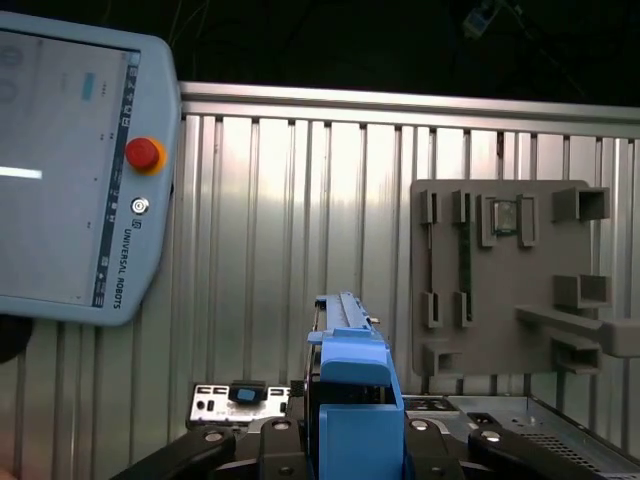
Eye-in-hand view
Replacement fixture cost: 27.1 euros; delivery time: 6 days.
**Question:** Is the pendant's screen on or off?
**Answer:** The screen is lit, so it is on.

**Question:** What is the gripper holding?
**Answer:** It appears to be holding a blue plastic part.

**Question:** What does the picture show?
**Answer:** A robot gripper with a blue part in its jaws is above a ribbed metal table, with a Universal Robots teach pendant on the left and a grey fixture holding small parts on the right.

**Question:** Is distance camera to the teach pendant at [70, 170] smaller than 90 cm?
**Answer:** yep

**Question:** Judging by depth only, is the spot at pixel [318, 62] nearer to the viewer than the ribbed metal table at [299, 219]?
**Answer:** nope

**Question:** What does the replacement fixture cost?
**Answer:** 27.1 euros

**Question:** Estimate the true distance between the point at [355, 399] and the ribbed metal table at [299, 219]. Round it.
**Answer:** around 33 cm

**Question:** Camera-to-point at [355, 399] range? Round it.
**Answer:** around 11 cm

